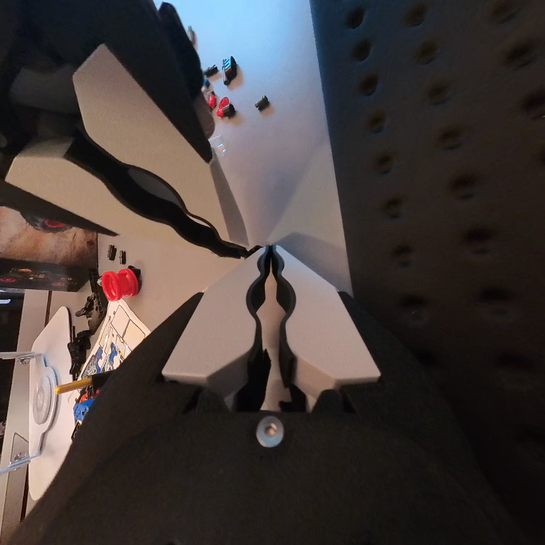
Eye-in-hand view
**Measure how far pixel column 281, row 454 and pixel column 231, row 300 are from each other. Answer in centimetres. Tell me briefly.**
Roughly 5.5 cm.

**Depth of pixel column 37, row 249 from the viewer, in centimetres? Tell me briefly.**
I'd estimate 25.8 cm.

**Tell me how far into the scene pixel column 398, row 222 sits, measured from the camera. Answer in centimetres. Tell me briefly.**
I'd say 9.7 cm.

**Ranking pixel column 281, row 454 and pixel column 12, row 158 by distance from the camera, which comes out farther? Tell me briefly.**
Pixel column 12, row 158.

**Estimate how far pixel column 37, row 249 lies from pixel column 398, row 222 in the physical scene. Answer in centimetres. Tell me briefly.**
About 35.7 cm.

